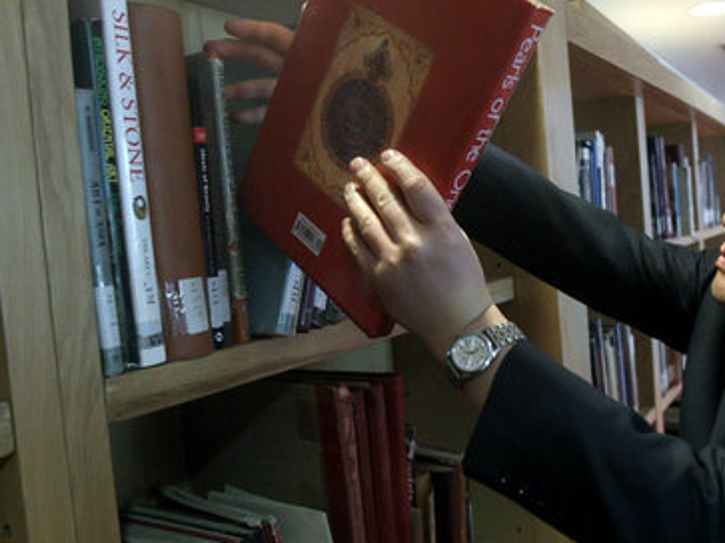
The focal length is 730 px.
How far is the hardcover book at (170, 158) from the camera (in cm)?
59.9
